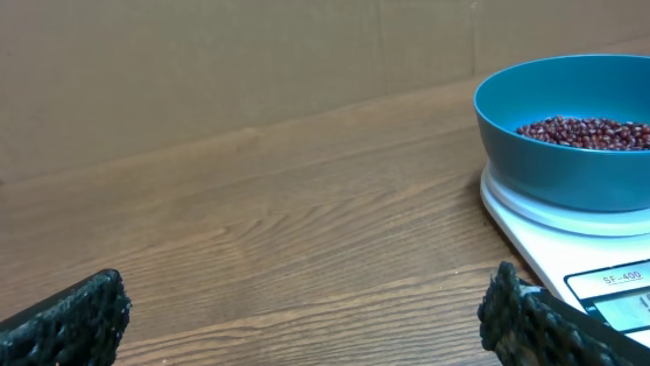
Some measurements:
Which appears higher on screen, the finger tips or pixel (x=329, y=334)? the finger tips
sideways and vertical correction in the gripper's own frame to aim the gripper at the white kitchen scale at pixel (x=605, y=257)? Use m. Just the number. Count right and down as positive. [0.201, 0.102]
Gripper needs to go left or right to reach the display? right
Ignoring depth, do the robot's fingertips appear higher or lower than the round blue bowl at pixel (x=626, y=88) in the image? lower
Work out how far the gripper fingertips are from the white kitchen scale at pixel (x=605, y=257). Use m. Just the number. 0.260
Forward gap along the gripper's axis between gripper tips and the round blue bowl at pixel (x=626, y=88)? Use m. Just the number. 0.253
